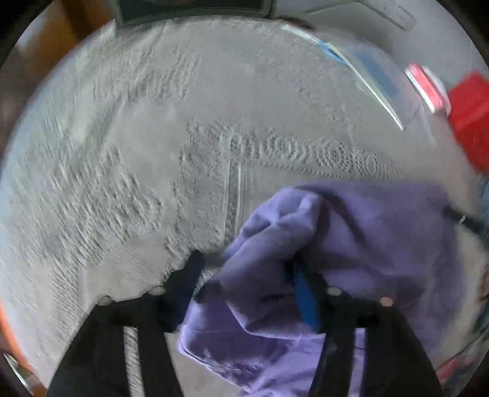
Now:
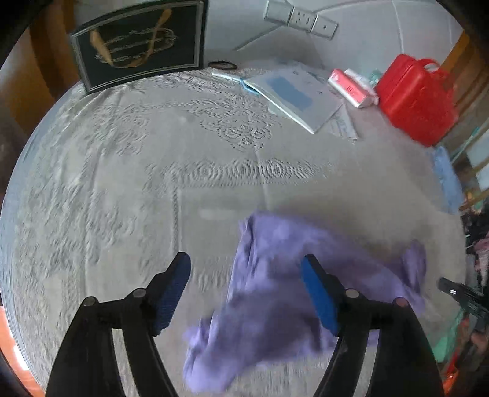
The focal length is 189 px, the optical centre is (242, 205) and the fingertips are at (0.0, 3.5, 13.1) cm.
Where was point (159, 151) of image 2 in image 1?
[212, 105]
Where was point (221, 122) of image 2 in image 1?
[304, 83]
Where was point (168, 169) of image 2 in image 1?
[225, 131]
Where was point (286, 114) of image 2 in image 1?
[376, 97]
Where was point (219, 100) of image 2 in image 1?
[298, 56]
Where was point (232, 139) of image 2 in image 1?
[319, 109]
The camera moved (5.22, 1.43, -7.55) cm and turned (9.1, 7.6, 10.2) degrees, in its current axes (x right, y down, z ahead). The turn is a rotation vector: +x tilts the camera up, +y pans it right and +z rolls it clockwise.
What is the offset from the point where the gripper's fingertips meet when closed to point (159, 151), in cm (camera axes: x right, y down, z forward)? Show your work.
Same point in image 1: (212, 105)
Lens distortion: too large to triangulate
Depth by eye ≈ 22.6 cm
Right of the camera ≈ -11.0 cm
Down from the camera ≈ -7.1 cm
Offset = (right, down, depth) - fingertips = (-11.0, -7.1, 22.6) - (0.0, 3.5, 13.1) = (-11.0, -10.6, 9.5) cm
Between the fingers? no
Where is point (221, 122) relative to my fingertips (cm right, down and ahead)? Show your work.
Same point in image 1: (304, 83)
Lens distortion: too large to triangulate
Depth by eye ≈ 26.2 cm
Right of the camera ≈ -3.2 cm
Down from the camera ≈ -12.3 cm
Offset = (right, down, depth) - fingertips = (-3.2, -12.3, 26.2) - (0.0, 3.5, 13.1) = (-3.2, -15.8, 13.1) cm
Between the fingers? no
